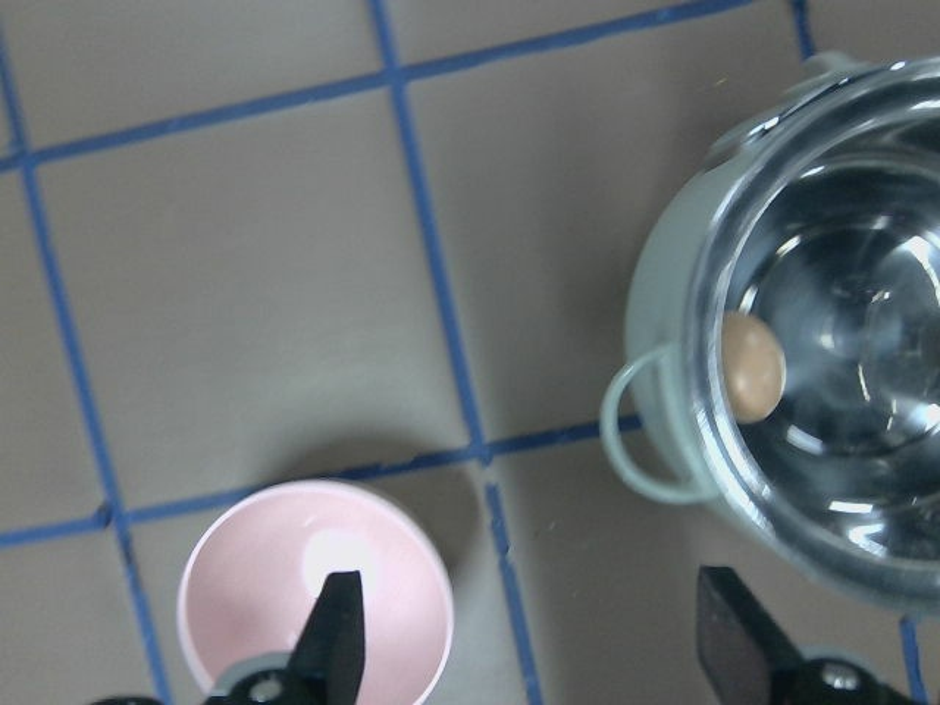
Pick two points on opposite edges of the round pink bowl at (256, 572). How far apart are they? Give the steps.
Physical size ≈ 15.1 cm
Edge pixels: (182, 580), (452, 600)
Size in pixels = √((452 − 182)² + (600 − 580)²) = 271 px
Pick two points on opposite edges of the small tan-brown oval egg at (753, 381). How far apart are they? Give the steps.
Physical size ≈ 5.6 cm
Edge pixels: (753, 316), (753, 422)
Size in pixels = 422 − 316 = 106 px
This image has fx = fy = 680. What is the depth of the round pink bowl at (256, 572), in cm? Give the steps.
Distance from the camera = focal length × physical size / size in pixels = 680 × 15.1 / 271 = 37.9 cm
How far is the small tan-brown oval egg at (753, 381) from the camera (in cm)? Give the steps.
Distance from the camera = focal length × physical size / size in pixels = 680 × 5.6 / 106 = 35.9 cm
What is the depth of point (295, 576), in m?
0.43
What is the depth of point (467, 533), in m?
0.45
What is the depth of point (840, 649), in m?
0.45
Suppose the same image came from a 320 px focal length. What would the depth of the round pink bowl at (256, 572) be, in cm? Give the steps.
Distance from the camera = focal length × physical size / size in pixels = 320 × 15.1 / 271 = 17.8 cm
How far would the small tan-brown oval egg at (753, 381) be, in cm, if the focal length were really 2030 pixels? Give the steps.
Distance from the camera = focal length × physical size / size in pixels = 2030 × 5.6 / 106 = 107.2 cm
